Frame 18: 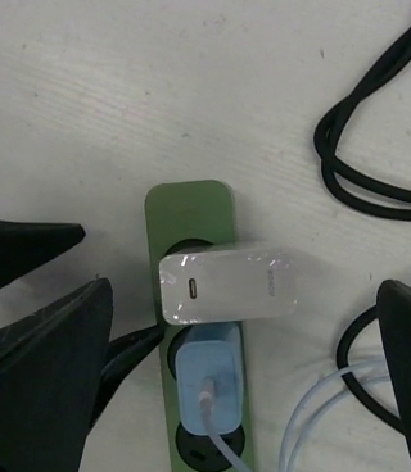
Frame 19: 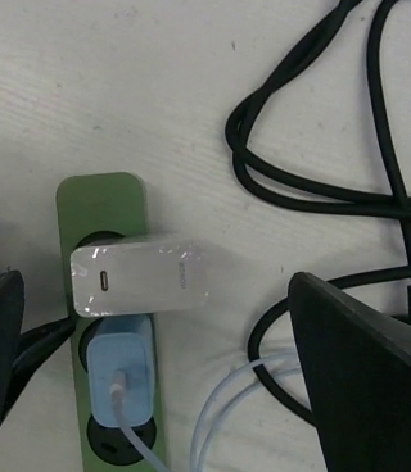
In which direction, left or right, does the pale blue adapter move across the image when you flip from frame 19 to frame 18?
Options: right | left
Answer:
right
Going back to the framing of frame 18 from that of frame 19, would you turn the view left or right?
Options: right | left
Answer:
left
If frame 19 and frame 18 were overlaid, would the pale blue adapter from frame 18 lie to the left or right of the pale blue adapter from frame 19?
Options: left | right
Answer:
right
